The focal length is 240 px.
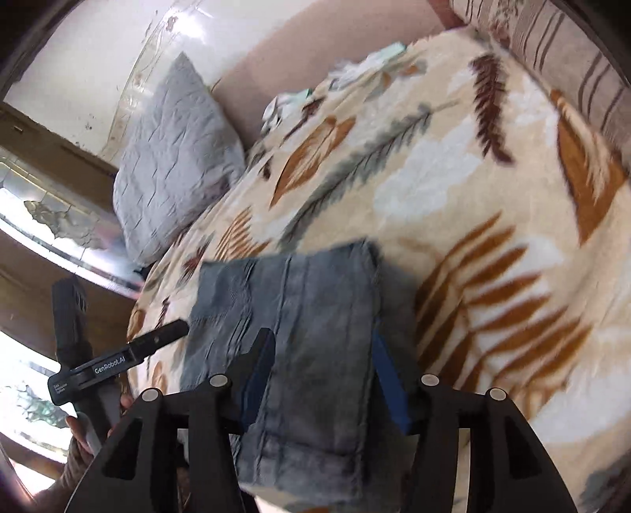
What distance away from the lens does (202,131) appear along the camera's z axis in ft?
1.329

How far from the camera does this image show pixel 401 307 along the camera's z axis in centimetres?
14.9

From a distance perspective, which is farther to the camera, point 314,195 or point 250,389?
point 314,195

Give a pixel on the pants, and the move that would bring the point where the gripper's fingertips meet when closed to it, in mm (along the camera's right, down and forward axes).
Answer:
(315,315), offset (-4, -9, 22)

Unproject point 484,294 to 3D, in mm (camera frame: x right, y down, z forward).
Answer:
(103, 14, 127)

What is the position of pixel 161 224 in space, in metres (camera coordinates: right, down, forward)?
(-0.424, -0.126, 0.545)

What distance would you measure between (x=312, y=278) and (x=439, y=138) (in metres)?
0.184

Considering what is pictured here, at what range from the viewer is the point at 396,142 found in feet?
0.750

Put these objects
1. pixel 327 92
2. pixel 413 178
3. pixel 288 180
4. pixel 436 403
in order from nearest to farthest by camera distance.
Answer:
1. pixel 436 403
2. pixel 413 178
3. pixel 288 180
4. pixel 327 92

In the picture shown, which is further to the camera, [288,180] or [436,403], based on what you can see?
[288,180]

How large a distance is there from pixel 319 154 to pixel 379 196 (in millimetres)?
144

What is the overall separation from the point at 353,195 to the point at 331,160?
81 millimetres

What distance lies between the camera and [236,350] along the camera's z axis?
0.571 feet

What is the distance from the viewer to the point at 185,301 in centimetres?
42.1

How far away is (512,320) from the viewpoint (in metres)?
0.108

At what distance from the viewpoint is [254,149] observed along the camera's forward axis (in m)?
0.499

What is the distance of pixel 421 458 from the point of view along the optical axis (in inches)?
1.75

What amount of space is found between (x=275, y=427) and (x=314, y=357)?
0.050 m
